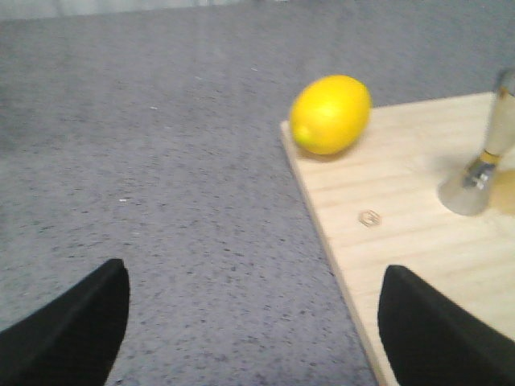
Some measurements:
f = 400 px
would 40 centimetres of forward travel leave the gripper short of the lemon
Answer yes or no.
No
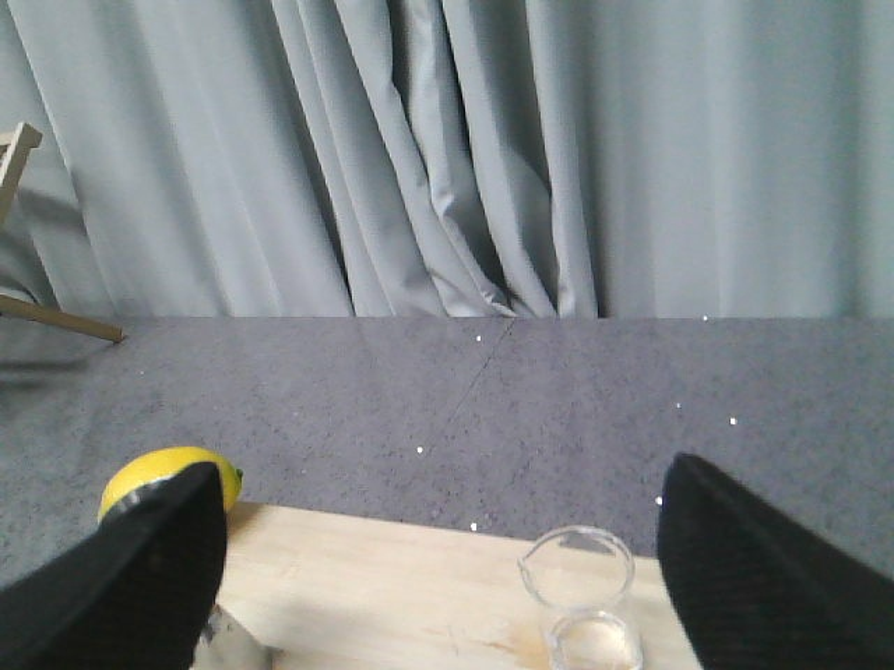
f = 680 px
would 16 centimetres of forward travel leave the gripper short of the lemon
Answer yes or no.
Yes
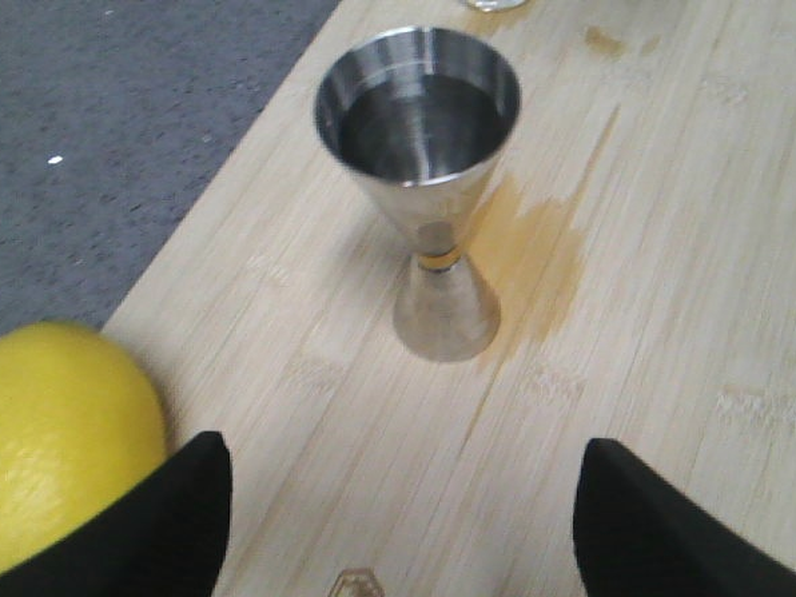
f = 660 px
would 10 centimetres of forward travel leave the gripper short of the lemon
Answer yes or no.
No
